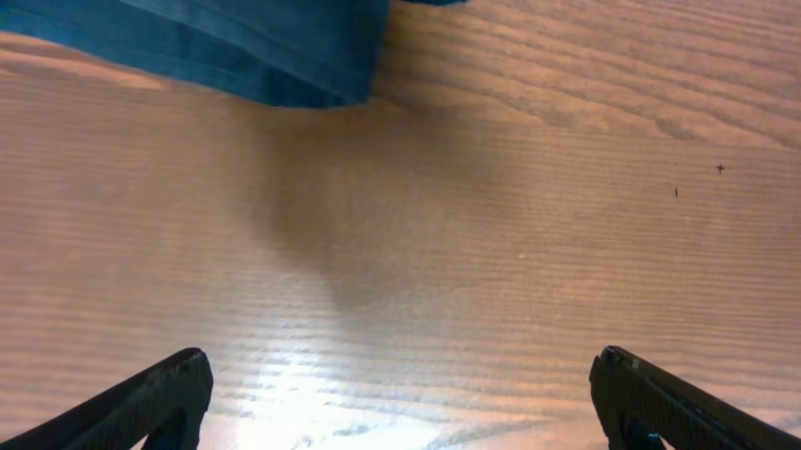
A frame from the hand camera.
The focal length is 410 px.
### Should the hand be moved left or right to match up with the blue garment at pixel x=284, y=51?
My answer: left.

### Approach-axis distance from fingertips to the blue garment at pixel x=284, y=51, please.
Roughly 15.4 cm ahead of the tips.

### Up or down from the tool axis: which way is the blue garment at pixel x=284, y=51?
It's up.

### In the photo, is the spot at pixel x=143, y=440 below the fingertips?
Yes.

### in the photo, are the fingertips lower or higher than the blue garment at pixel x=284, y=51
In the photo, the fingertips appear lower than the blue garment at pixel x=284, y=51.

